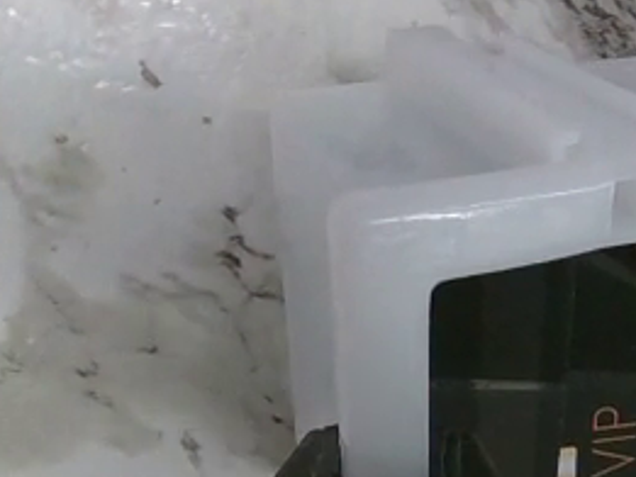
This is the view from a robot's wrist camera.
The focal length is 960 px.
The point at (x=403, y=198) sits 112 mm from the camera.
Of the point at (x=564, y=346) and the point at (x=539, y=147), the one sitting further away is the point at (x=564, y=346).
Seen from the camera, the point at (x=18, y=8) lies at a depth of 203 mm.
